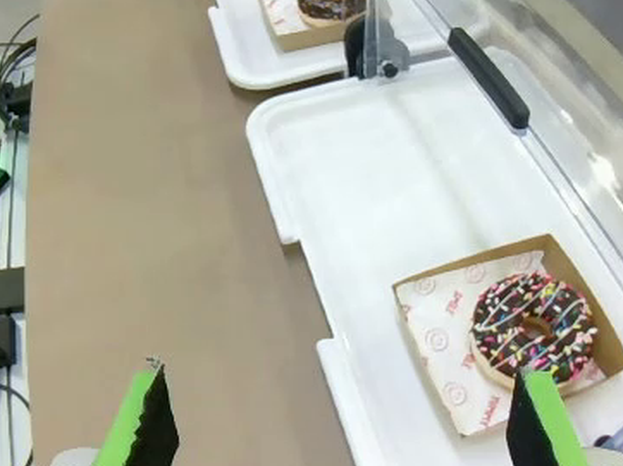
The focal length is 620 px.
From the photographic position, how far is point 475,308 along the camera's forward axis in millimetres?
448

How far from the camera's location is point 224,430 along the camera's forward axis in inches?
17.54

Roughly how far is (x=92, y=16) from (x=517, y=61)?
2.151 ft

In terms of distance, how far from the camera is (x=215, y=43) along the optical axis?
2.419 ft

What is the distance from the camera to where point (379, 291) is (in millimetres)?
498

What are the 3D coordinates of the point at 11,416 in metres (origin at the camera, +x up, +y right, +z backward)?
(-0.205, -0.330, -0.615)

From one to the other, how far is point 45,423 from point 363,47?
46.1 cm

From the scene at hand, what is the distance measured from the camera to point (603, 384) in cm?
41.3

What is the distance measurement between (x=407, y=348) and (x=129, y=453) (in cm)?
37.7

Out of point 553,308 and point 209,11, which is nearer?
point 553,308

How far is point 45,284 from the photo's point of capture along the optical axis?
1.773 feet

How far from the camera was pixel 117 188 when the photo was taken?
604 millimetres

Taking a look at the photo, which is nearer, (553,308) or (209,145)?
(553,308)

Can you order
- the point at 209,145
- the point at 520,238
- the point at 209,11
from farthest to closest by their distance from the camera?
1. the point at 209,11
2. the point at 209,145
3. the point at 520,238

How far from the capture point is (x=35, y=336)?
50.6 centimetres

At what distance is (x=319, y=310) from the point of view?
50.0 cm

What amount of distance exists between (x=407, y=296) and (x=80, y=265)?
298mm

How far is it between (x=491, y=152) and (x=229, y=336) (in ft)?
0.972

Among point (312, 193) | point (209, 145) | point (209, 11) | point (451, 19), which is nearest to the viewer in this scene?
point (451, 19)

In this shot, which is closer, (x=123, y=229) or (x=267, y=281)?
(x=267, y=281)

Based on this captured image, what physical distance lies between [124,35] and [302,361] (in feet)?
1.724

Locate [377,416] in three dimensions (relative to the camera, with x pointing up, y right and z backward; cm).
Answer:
(-13.1, 4.7, -42.9)

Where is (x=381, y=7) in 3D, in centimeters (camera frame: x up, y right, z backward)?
(21.8, 6.8, -57.7)
